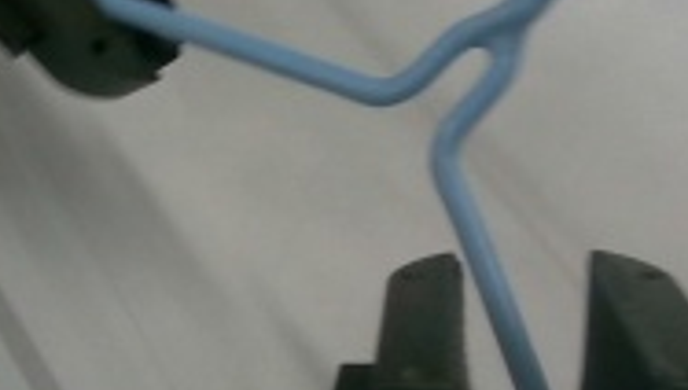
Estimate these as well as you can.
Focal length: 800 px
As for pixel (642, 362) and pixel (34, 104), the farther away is pixel (34, 104).
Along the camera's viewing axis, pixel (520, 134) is 8.4 in out.
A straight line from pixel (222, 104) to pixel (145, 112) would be 0.8 in long.
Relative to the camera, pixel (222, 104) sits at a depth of 8.9 in.
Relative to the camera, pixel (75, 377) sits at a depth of 7.2 in.
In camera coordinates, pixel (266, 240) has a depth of 7.9 in.
